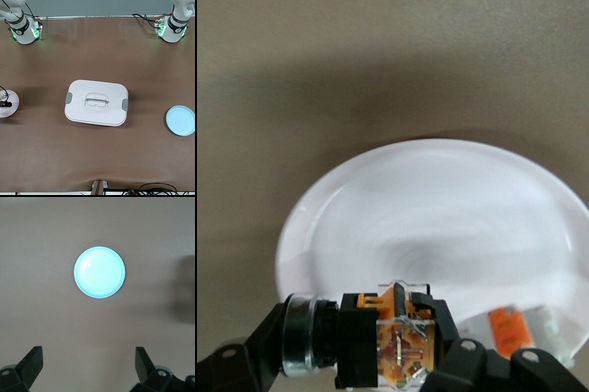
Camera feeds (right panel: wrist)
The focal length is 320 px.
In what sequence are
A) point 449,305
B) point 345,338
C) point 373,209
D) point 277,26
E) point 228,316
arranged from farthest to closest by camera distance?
point 228,316 > point 449,305 > point 373,209 > point 277,26 > point 345,338

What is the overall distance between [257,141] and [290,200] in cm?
3.8

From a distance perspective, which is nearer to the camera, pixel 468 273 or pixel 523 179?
pixel 523 179

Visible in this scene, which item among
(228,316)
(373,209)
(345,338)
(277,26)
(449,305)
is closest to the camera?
(345,338)

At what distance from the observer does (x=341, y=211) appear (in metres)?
0.182

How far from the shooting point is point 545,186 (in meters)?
0.163

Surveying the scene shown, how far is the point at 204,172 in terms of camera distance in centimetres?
18.4

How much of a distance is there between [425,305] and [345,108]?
0.342 ft

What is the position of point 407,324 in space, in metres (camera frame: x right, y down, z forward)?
(0.006, 0.052, 0.127)

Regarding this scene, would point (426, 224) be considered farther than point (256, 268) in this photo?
No

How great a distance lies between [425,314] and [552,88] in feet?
0.394

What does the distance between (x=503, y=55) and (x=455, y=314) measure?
15.5 cm

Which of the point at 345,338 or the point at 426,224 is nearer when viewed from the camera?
the point at 345,338

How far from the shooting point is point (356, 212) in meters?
0.182

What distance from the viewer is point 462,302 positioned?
0.664ft

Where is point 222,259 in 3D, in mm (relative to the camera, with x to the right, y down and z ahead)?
(-116, 43, 209)

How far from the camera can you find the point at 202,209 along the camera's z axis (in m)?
0.195

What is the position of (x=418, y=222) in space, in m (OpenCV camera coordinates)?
(0.014, 0.015, 0.182)

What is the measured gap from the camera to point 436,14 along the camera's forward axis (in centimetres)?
14.3

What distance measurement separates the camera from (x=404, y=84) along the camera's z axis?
0.157 meters

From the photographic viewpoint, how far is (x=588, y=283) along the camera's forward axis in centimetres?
18.1

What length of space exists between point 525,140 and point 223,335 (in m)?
0.252

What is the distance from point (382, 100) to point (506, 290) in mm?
135
